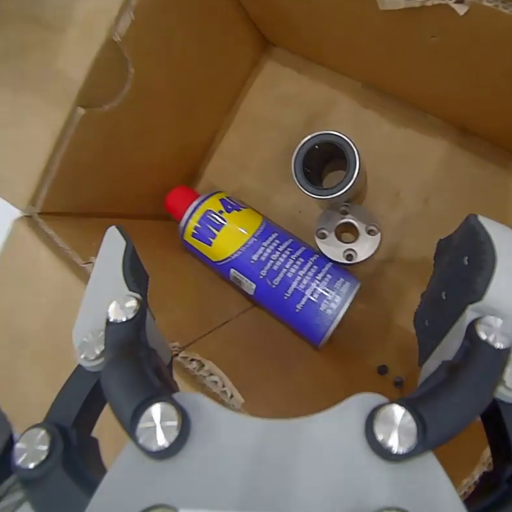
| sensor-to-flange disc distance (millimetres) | 275 |
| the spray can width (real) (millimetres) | 60 |
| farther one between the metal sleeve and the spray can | metal sleeve |
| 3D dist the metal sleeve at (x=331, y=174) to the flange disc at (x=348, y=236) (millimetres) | 60 |
